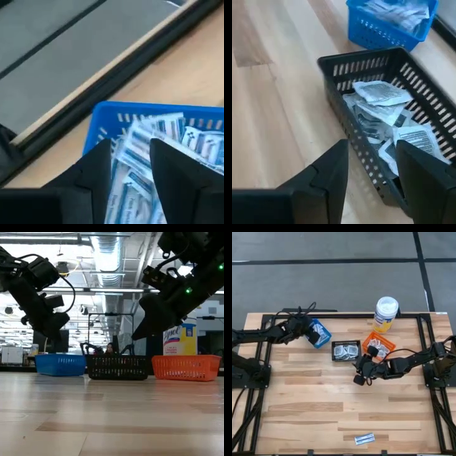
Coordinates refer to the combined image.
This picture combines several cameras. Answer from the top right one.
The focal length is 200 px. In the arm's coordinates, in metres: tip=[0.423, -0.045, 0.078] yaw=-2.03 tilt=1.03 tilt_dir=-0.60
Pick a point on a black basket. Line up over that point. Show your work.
Black basket: pixel (452, 134)
Spot straight below the gripper: (342, 192)
Error right in the image ≈ 0.105 m
Error up in the image ≈ 0.055 m
Image right, in the arm's axes = (cos(yaw), sin(yaw)) = (cos(-2.03), sin(-2.03)) = (-0.443, -0.896)
Image up, in the arm's axes = (-sin(yaw), cos(yaw)) = (0.896, -0.443)
Move = error right × image right + error up × image up = 0.105 × (-0.443, -0.896) + 0.055 × (0.896, -0.443) = (0.003, -0.118) m
Target = tip + move = (0.423, -0.045) + (0.003, -0.118) = (0.426, -0.163) m
Distance to move = √(0.003² + (-0.118)²) = 0.118 m
Lined up before the move (within 0.02 m)? 0.118 ≥ 0.02, so no
